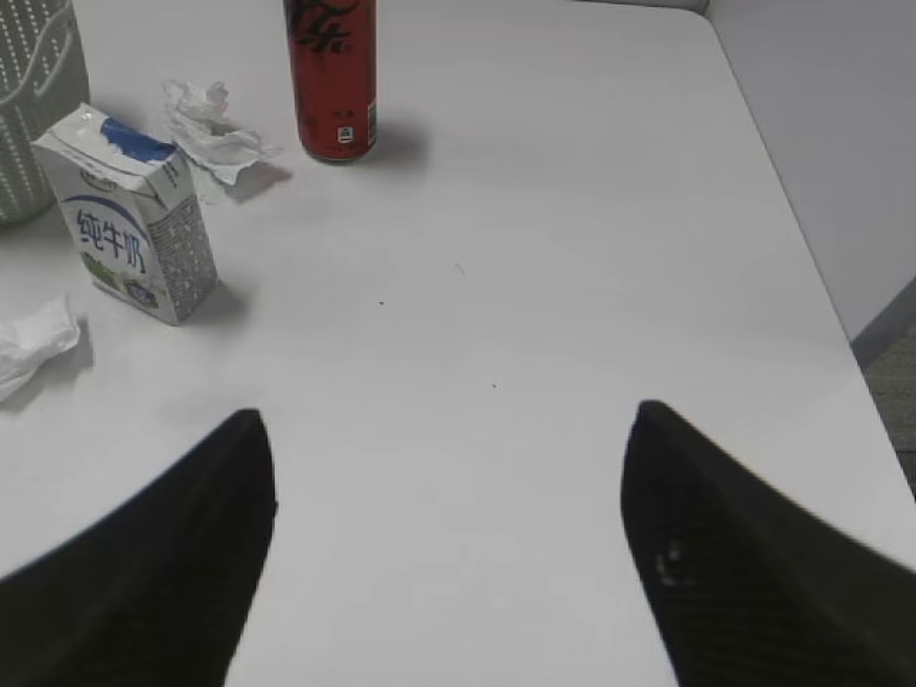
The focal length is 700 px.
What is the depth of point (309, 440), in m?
0.361
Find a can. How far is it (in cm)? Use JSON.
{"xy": [334, 75], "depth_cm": 43.9}
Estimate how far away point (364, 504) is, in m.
0.342
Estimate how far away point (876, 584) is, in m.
0.070
